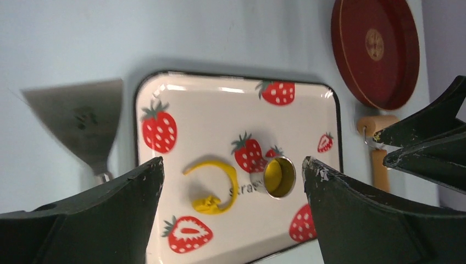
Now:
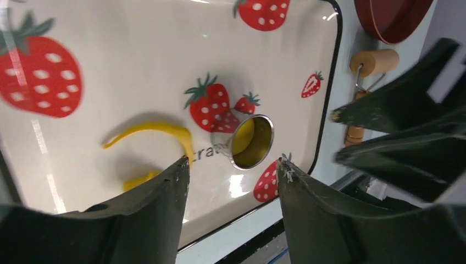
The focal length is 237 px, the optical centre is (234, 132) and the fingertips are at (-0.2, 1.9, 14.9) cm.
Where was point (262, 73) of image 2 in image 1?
[283, 133]
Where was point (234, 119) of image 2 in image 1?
[266, 162]
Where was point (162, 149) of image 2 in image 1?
[217, 180]
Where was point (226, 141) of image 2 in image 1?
[260, 175]
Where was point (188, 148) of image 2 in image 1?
[234, 182]
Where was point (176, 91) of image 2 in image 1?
[226, 142]
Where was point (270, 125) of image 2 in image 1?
[292, 164]
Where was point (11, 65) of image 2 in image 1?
[149, 125]
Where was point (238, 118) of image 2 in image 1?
[268, 161]
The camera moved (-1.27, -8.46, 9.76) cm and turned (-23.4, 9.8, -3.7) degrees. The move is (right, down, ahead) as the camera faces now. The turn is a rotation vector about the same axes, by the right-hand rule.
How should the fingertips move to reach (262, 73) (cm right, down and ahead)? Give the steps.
Match in image 1: (283, 133)
Lens distortion: small
With the camera's turn undone = (283, 133) rotated by (23.4, -9.8, 3.7) degrees = (247, 34)
Shift in y = 34 - 73 = -39 px
Pixels from centre = 34 - 132 = -98 px
Depth = (focal length * move down - pixels from centre * move ahead) / shift = (237 * (-8.46) - (-98) * 9.76) / (-39) = (-2005.02 - (-956.48)) / (-39) = -1048.54 / (-39) = 26.9 cm
Right of the camera = (x - centre x) * depth / focal length = (262 - 234) * 26.9 / 237 = 3.2 cm
Down from the camera = (y - centre y) * depth / focal length = (73 - 132) * 26.9 / 237 = -6.7 cm
Offset = (right, down, depth) - fingertips = (3.2, -6.7, 26.9) - (-0.2, 1.9, 14.9) = (3.4, -8.6, 12.0) cm
Between the fingers? no
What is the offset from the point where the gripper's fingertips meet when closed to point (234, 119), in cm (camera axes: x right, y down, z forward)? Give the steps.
Match in image 1: (266, 162)
Lens distortion: small
With the camera's turn undone = (266, 162) rotated by (23.4, -9.8, 3.7) degrees = (226, 64)
Shift in y = 64 - 119 = -55 px
Pixels from centre = 64 - 132 = -68 px
Depth = (focal length * move down - pixels from centre * move ahead) / shift = (237 * (-8.46) - (-68) * 9.76) / (-55) = (-2005.02 - (-663.68)) / (-55) = -1341.34 / (-55) = 24.4 cm
Right of the camera = (x - centre x) * depth / focal length = (234 - 234) * 24.4 / 237 = 0.0 cm
Down from the camera = (y - centre y) * depth / focal length = (119 - 132) * 24.4 / 237 = -1.3 cm
Offset = (right, down, depth) - fingertips = (0.0, -1.3, 24.4) - (-0.2, 1.9, 14.9) = (0.2, -3.2, 9.5) cm
Between the fingers? no
